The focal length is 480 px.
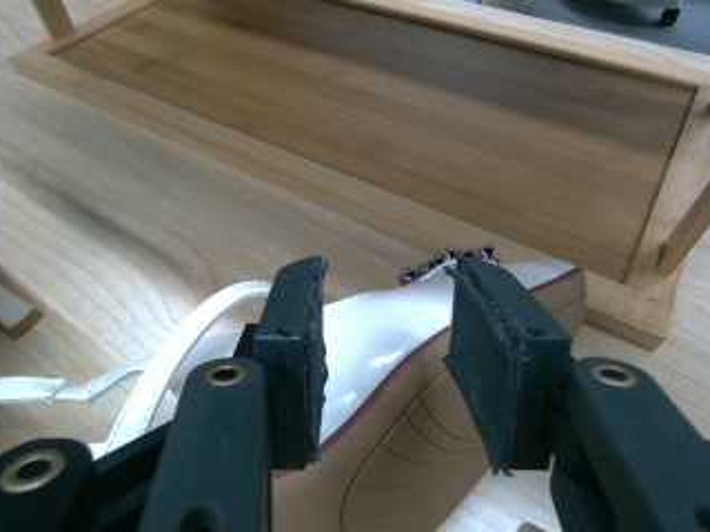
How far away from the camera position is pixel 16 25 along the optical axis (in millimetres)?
424

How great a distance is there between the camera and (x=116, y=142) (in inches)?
11.96

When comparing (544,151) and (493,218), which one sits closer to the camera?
(493,218)

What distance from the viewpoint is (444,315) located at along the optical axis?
118 millimetres

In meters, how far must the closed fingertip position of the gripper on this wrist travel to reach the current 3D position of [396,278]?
0.12

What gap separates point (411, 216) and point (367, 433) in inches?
5.85

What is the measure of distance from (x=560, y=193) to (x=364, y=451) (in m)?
0.19

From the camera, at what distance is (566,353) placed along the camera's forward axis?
0.07m

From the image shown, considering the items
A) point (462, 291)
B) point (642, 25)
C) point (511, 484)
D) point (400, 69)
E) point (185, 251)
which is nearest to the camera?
point (462, 291)

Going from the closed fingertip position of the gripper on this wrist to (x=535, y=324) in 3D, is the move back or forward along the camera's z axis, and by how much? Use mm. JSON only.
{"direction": "back", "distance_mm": 39}

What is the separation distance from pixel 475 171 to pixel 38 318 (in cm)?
23.1

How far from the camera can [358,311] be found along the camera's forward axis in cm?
12.6

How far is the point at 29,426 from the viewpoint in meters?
0.19

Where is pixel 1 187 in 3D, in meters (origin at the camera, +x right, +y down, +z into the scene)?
(-0.209, -0.047, 0.280)

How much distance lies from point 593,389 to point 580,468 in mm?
11

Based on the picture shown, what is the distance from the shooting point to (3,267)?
0.788ft

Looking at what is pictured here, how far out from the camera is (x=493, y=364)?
0.262 ft

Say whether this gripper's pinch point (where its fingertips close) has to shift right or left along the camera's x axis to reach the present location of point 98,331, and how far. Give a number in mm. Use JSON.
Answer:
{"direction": "left", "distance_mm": 122}

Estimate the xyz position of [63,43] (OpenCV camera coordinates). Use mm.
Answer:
(-230, -176, 374)

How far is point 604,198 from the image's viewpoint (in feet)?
0.82

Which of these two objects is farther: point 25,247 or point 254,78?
point 254,78

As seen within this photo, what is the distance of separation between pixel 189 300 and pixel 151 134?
14.4 cm

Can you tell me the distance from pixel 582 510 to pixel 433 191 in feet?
0.69

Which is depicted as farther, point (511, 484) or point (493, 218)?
point (493, 218)

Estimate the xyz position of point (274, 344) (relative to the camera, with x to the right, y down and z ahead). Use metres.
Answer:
(-0.012, 0.012, 0.071)

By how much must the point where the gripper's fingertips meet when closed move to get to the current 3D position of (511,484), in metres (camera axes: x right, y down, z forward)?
(0.047, 0.070, 0.056)

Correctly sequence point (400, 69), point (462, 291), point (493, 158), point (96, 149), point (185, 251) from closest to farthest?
point (462, 291)
point (185, 251)
point (493, 158)
point (96, 149)
point (400, 69)
